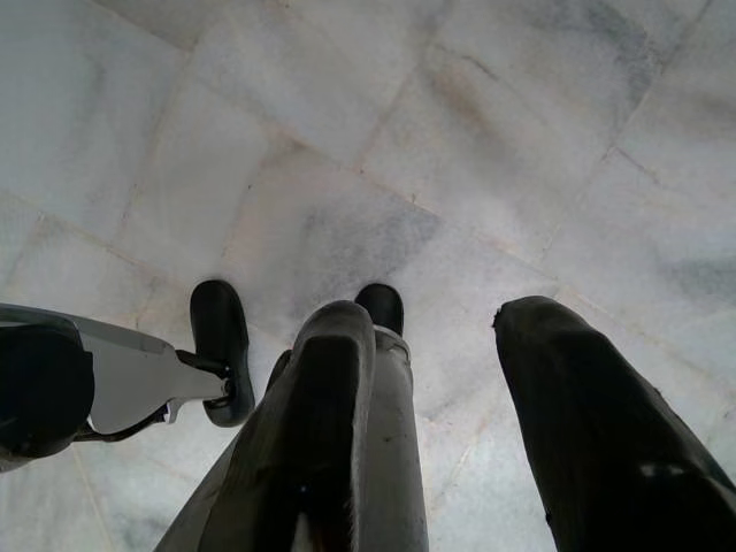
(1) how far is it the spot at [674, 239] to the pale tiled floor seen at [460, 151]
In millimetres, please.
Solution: 311 mm.
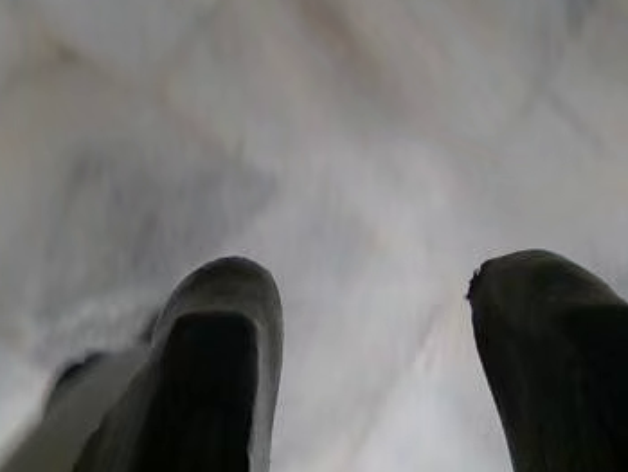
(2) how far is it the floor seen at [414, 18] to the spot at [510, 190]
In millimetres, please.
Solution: 177 mm.
